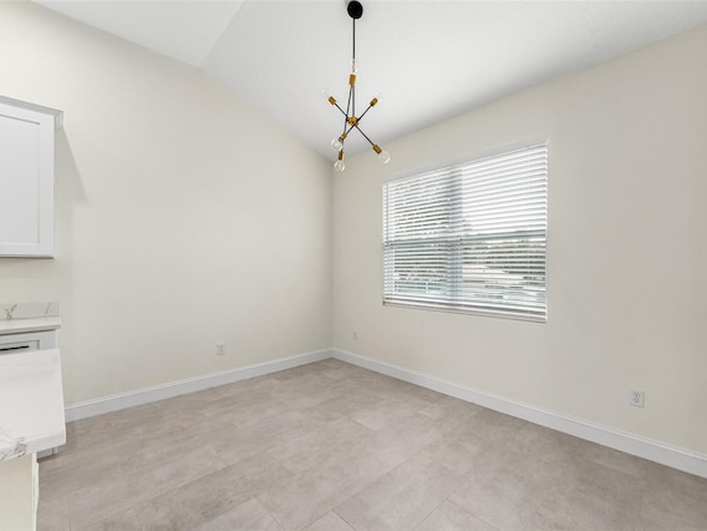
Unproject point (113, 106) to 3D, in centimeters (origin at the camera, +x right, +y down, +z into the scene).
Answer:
(-210, -140, 304)

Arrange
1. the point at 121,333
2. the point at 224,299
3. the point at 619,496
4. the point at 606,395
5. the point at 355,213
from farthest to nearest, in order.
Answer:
the point at 355,213, the point at 224,299, the point at 121,333, the point at 606,395, the point at 619,496

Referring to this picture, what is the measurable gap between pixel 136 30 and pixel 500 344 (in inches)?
165

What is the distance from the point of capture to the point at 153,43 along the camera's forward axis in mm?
3155

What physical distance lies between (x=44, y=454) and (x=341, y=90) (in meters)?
3.65

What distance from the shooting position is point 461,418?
2826 mm

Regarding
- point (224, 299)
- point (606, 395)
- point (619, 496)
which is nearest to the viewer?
point (619, 496)

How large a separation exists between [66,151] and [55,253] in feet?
2.74

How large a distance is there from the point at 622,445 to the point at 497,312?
1.23 metres

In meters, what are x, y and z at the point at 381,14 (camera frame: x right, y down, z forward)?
(0.21, -1.83, 2.47)

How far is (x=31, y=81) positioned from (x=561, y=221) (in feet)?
13.9

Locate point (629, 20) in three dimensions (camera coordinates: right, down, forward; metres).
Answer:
(1.73, -1.53, 2.08)

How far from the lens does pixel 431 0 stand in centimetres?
230

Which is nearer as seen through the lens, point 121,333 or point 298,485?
point 298,485

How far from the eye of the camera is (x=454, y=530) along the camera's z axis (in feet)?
5.38

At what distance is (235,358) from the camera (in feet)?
12.5

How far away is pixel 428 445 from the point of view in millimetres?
2418

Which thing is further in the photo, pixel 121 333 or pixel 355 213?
pixel 355 213

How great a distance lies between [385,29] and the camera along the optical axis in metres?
2.57

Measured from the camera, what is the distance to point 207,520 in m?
1.74

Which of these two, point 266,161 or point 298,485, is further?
point 266,161

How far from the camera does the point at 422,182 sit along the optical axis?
3.67m

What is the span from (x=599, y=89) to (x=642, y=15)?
0.45 m
